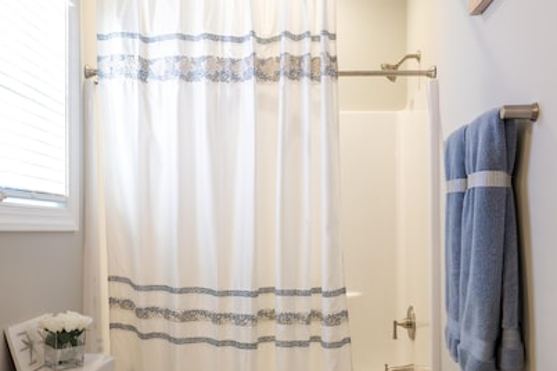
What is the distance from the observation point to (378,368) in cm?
296

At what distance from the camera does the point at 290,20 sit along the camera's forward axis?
2231 millimetres

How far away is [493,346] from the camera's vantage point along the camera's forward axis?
1356 mm

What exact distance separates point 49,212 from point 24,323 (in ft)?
1.29

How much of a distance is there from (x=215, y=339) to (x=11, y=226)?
2.99 feet

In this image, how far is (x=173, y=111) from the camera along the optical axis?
7.21 feet

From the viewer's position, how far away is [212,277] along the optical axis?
2.16 metres

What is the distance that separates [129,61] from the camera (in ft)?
7.34

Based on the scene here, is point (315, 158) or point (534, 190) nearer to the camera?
point (534, 190)

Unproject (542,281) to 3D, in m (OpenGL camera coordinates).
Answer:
(0.60, -0.22, -1.26)

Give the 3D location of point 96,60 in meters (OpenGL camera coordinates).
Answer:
(-0.77, 0.53, -2.34)

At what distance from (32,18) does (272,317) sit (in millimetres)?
1386

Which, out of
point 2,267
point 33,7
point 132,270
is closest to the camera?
point 2,267

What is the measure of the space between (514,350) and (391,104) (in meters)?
2.02

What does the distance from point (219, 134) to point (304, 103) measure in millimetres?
356

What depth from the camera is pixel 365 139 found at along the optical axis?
304 cm

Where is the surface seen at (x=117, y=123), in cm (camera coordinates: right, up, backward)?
(-65, 25, -223)

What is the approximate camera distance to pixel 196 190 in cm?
220

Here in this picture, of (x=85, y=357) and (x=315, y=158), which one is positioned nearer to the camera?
(x=85, y=357)

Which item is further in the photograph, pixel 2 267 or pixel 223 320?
pixel 223 320

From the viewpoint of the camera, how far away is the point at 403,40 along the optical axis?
10.3 feet

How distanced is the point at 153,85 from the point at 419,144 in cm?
122

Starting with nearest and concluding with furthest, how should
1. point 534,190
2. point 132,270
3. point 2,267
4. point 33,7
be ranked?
point 534,190 → point 2,267 → point 33,7 → point 132,270
